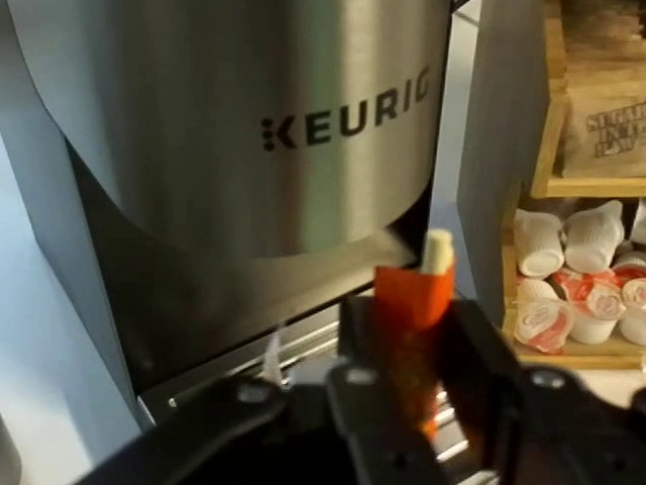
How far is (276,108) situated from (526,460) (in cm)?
11.6

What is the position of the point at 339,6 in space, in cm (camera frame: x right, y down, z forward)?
(0.4, -5.9, 18.7)

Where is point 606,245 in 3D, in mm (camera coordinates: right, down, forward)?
(175, 2, 475)

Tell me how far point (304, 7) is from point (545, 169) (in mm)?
221

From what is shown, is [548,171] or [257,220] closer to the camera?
[257,220]

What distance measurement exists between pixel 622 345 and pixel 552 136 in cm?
17.6

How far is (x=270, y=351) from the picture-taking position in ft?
1.416

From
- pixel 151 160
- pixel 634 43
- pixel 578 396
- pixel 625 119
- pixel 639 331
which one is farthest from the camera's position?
pixel 639 331

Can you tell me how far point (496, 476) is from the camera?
13.7 centimetres

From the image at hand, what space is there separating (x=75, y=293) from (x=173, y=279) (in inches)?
5.29

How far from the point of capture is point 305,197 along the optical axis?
0.724 feet

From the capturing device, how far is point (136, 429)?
0.431 metres

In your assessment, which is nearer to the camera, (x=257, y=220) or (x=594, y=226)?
(x=257, y=220)

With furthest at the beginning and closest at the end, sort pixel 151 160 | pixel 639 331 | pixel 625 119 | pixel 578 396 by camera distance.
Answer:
pixel 639 331, pixel 625 119, pixel 151 160, pixel 578 396

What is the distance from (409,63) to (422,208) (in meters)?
0.246

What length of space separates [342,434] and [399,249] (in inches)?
13.96

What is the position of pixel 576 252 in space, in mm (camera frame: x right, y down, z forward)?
(159, 6, 478)

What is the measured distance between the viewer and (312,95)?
199 millimetres

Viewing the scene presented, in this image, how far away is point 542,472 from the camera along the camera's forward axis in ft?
0.362

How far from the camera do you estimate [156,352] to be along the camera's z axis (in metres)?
0.385

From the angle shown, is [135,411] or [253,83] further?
[135,411]

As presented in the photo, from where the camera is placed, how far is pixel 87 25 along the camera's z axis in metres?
0.205

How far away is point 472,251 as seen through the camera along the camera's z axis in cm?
53.9
